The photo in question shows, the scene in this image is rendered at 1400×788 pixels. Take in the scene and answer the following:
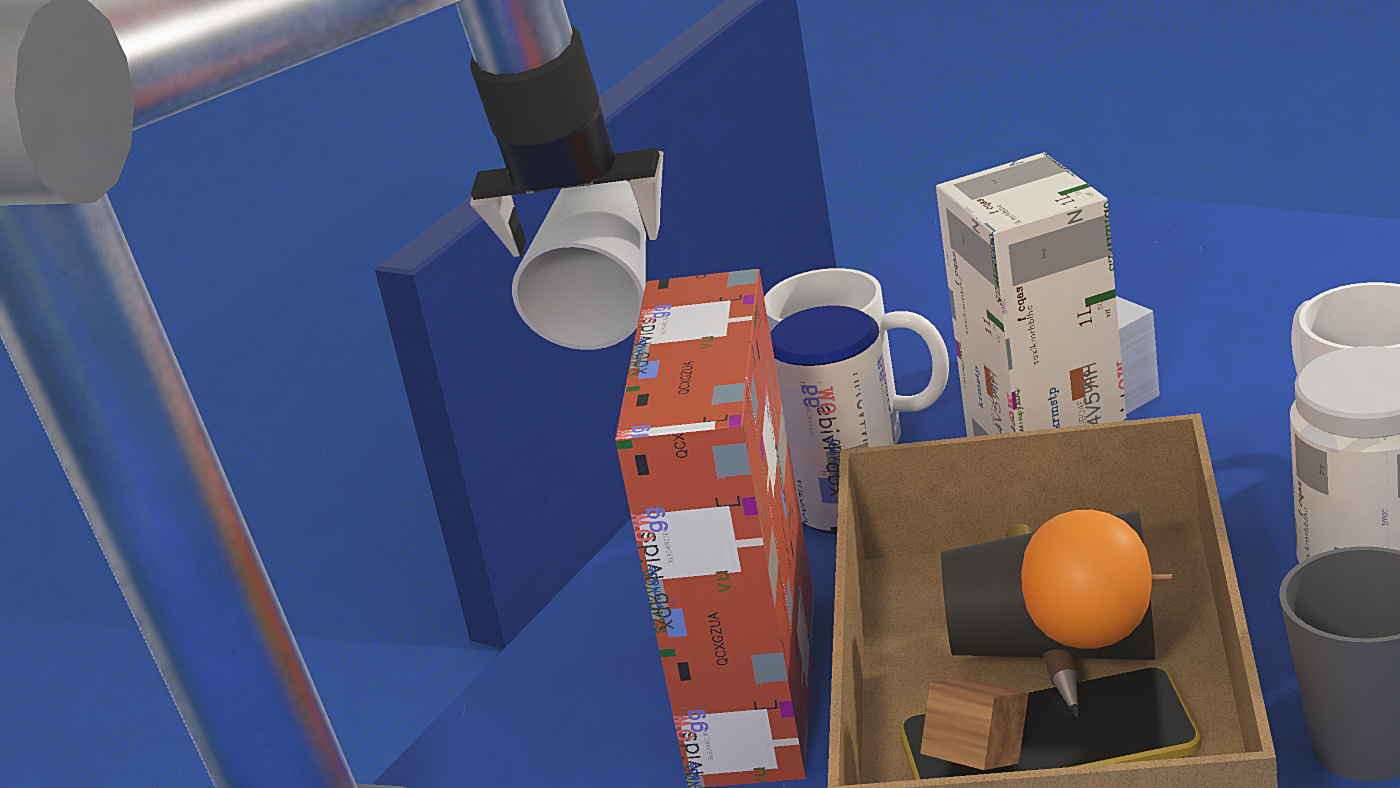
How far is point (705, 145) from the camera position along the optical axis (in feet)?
9.80

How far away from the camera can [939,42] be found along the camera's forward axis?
4162 millimetres

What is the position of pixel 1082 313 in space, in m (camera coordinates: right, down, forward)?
(0.216, -0.046, 1.340)

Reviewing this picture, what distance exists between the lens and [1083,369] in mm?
1357

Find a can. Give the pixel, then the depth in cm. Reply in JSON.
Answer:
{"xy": [829, 400], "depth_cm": 134.8}

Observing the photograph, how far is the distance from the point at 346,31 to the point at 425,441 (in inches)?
64.04

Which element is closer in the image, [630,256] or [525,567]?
[630,256]

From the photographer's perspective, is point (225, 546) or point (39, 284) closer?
point (39, 284)

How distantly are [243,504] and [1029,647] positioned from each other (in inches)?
81.84

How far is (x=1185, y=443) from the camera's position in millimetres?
1312

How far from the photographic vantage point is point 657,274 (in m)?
2.93

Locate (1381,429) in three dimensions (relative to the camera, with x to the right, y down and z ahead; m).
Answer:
(0.347, 0.018, 1.208)

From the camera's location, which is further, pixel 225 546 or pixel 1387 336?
pixel 1387 336

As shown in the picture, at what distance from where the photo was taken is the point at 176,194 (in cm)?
412.6

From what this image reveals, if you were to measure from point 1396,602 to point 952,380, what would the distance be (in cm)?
43.7

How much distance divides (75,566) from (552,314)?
1.89 meters

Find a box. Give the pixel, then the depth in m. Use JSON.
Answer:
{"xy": [719, 528], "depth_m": 1.133}

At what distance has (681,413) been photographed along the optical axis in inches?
44.16

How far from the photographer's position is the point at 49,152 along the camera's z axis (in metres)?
0.79
